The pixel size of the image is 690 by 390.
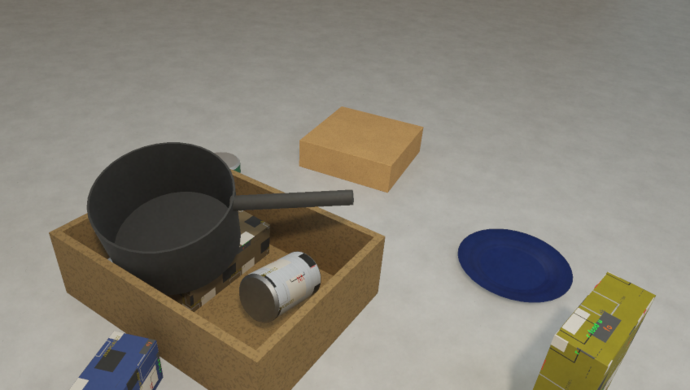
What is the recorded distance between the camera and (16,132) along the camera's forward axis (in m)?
1.279

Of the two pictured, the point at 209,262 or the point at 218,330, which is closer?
the point at 218,330

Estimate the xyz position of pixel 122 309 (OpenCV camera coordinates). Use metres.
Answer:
(-0.316, 0.164, 0.765)

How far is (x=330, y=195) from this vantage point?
0.734 meters

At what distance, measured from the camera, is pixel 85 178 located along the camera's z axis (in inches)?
44.67

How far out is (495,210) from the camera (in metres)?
1.130

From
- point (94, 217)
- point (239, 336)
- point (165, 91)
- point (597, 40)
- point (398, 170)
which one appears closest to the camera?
point (94, 217)

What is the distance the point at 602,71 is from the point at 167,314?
179.1 centimetres

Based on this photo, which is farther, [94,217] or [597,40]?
[597,40]

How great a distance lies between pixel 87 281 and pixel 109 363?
17.8cm

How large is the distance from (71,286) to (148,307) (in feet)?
0.665

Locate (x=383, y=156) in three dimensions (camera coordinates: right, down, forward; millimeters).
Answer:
(83, -83, 1155)

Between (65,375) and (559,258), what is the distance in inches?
32.37

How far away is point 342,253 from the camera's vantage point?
2.910ft

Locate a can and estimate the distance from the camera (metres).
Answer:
[279,287], 0.749 metres

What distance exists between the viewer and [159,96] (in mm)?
1505

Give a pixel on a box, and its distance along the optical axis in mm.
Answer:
[361, 148], 1179 mm

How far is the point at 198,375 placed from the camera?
0.720 meters

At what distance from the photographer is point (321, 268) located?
0.933 meters

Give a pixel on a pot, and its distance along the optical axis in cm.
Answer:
(178, 213), 86.8 cm

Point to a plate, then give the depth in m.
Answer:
[515, 265], 0.978 m
